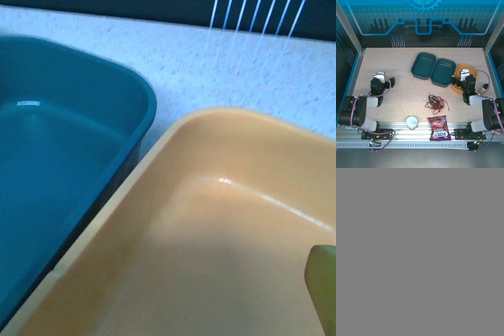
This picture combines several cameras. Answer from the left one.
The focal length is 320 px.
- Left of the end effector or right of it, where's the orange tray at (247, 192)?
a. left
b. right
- b
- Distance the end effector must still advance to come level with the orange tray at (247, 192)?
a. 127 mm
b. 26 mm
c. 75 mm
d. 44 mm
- a
